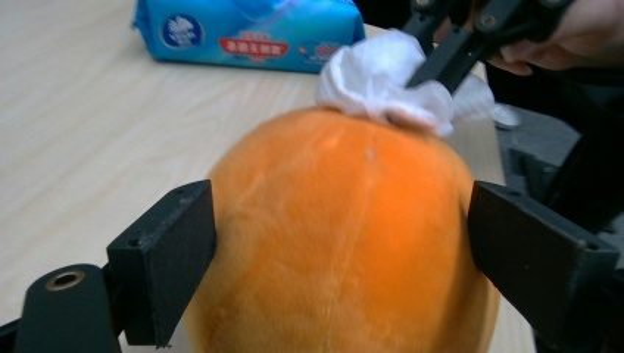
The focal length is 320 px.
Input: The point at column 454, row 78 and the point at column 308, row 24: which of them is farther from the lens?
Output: point at column 308, row 24
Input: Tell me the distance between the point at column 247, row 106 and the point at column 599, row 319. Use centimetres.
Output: 24.9
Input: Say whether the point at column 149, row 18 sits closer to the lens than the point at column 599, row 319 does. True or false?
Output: False
